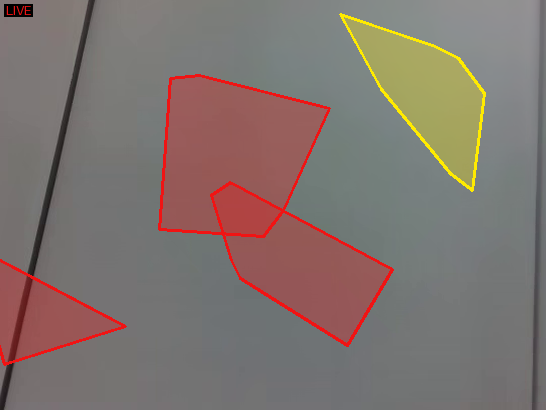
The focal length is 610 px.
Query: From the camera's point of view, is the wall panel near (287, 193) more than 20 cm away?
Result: Yep.
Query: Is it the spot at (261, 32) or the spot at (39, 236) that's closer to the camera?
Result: The spot at (39, 236).
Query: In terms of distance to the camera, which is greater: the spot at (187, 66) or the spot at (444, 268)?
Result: The spot at (444, 268).
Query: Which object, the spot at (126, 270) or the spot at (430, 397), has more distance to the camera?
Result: The spot at (430, 397).
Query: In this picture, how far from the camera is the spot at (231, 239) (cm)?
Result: 40.0 cm.
